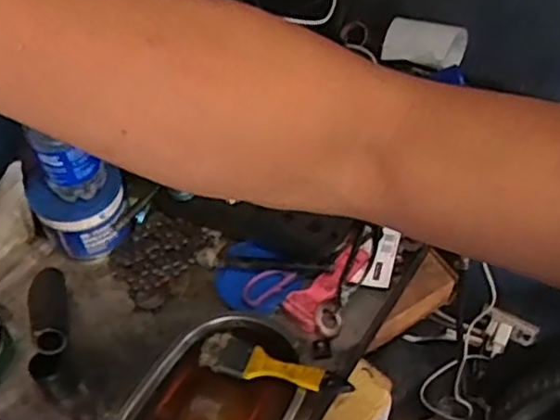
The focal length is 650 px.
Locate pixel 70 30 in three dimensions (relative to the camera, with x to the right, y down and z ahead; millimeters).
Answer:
(-70, -60, 222)

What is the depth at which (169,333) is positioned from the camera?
0.751 metres

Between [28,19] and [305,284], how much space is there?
570 mm

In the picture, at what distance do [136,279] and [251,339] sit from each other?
0.166 meters

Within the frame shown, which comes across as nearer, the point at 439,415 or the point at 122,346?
the point at 122,346

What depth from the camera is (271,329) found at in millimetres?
713

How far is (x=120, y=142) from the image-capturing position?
0.256m

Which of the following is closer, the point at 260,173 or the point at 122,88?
the point at 122,88

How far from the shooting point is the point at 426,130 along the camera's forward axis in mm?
277

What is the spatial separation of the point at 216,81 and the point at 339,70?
0.059 meters

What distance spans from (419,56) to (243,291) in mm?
437

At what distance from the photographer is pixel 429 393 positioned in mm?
1200

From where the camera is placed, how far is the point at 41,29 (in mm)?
216

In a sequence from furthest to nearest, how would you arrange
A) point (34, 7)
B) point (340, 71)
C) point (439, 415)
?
point (439, 415) → point (340, 71) → point (34, 7)

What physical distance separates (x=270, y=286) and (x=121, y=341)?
177 millimetres

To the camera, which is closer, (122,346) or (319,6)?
(122,346)

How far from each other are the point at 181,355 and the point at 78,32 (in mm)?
521

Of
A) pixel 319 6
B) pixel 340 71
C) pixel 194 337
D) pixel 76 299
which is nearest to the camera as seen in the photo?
pixel 340 71

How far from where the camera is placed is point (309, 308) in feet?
2.369

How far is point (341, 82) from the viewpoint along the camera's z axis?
0.277 meters

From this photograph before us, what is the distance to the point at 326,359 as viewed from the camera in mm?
704

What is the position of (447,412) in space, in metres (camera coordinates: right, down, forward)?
(0.298, 0.359, 1.142)

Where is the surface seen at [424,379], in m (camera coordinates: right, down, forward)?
(0.278, 0.327, 1.241)
